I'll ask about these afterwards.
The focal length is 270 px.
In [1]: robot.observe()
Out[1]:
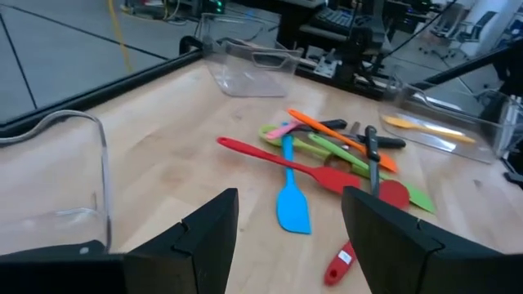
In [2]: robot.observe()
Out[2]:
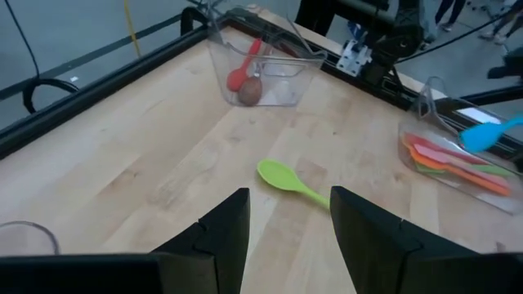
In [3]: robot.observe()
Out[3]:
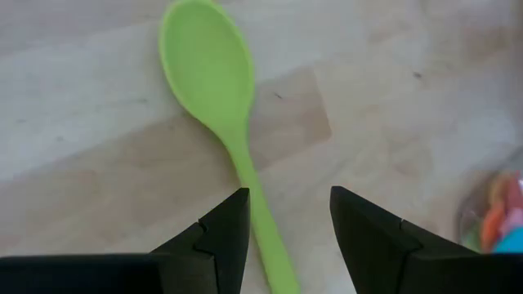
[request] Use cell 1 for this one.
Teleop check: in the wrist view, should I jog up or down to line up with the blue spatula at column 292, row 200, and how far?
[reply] down: 4.6 inches
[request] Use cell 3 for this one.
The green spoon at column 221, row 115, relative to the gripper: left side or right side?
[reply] left
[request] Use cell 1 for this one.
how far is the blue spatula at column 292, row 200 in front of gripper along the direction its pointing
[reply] 7.6 inches
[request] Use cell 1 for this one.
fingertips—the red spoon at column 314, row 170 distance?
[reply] 10.4 inches
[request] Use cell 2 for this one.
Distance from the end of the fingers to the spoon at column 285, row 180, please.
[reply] 10.2 inches
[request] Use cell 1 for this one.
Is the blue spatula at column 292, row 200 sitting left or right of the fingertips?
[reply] right
